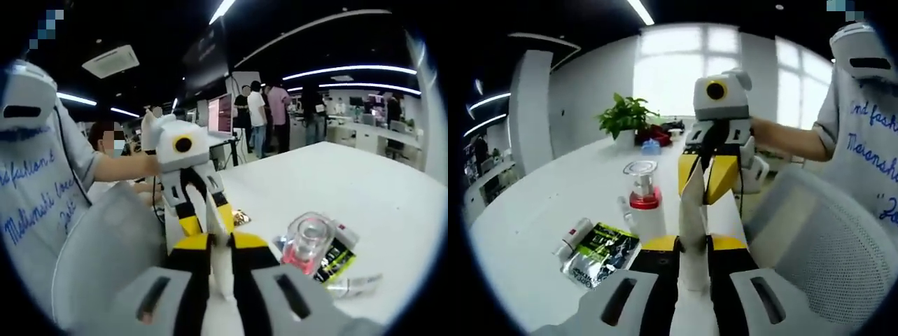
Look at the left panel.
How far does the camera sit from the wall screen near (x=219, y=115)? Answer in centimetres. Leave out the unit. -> 83.4
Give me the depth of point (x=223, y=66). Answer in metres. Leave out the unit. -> 0.519
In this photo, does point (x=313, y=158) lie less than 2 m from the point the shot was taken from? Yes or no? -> yes
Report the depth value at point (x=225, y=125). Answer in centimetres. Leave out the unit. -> 77.8
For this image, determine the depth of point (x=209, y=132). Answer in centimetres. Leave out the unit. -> 99.5
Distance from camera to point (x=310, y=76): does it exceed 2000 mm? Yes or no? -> yes
